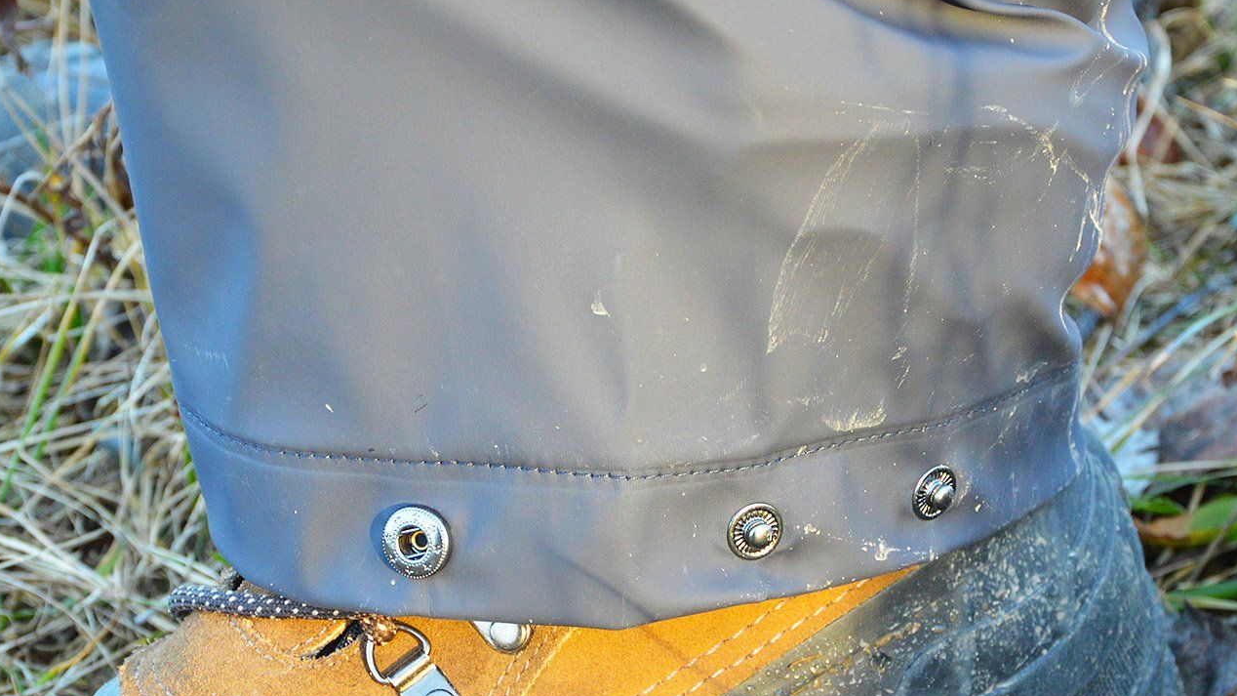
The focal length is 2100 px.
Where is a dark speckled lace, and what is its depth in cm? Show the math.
Location: (270, 607)
Opposite edges: (169, 594), (397, 628)
Size in the image = sqrt((397 - 169)**2 + (628 - 594)**2) = 231 px
Actual size ~ 4.5 cm
Distance from the camera = focal length * actual size / size in the image = 2100 * 4.5 / 231 = 40.9 cm
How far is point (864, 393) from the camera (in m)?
0.386
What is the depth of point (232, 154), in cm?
37.1
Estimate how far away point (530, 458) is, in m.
0.373
